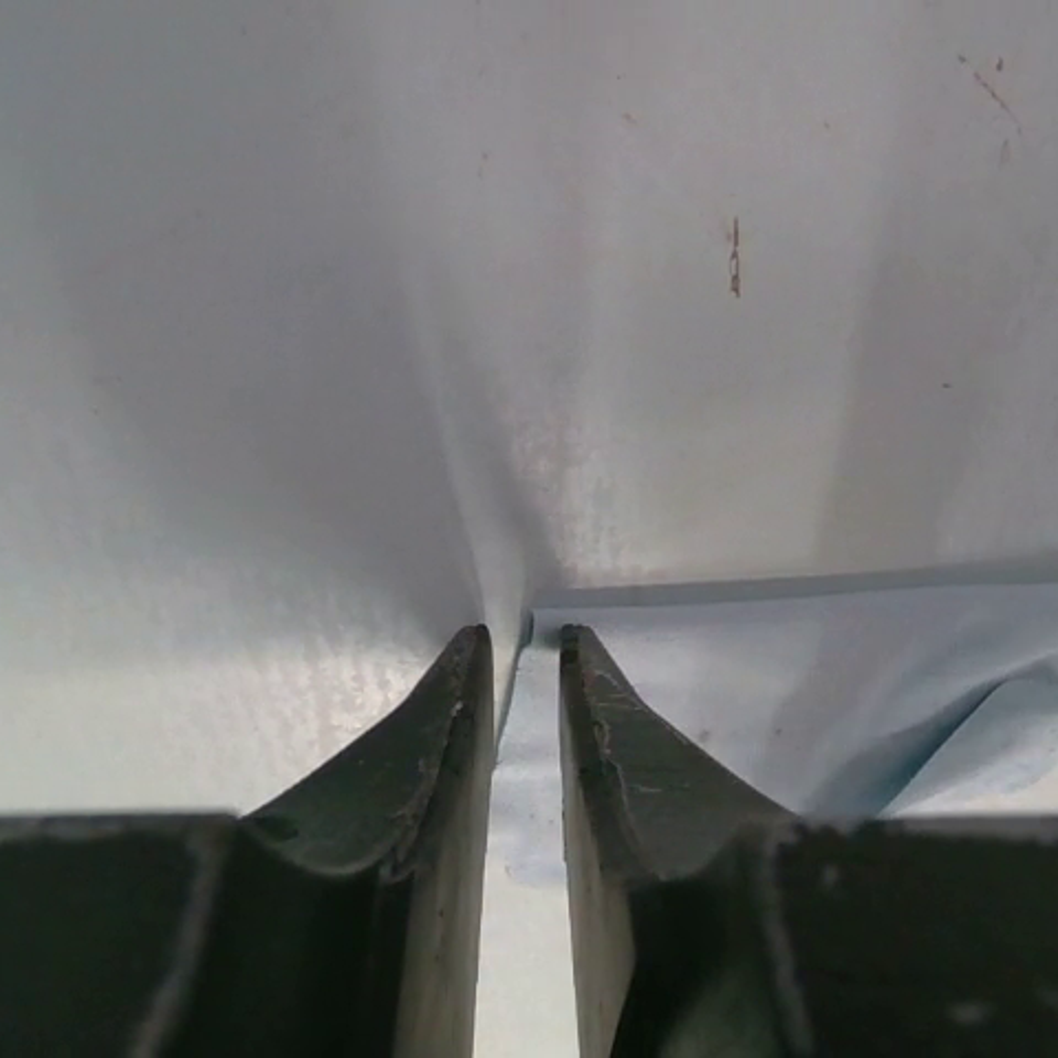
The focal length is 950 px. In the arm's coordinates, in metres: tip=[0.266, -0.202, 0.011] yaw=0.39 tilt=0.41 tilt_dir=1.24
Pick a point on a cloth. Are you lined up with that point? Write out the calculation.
Cloth: at (895, 684)
Where the gripper would land: (517, 631)
Offset right in the image ≈ 0.075 m
Offset up in the image ≈ -0.030 m
Image right, in the arm's axes = (cos(yaw), sin(yaw)) = (cos(0.39), sin(0.39)) = (0.925, 0.380)
Image up, in the arm's axes = (-sin(yaw), cos(yaw)) = (-0.380, 0.925)
Move = offset right × image right + offset up × image up = 0.075 × (0.925, 0.380) + (-0.030) × (-0.380, 0.925) = (0.081, 0.001) m
Target = tip + move = (0.266, -0.202) + (0.081, 0.001) = (0.347, -0.201) m
Length of the move = √(0.081² + 0.001²) = 0.081 m
Lined up (within 0.02 m)? 0.081 ≥ 0.02, so no
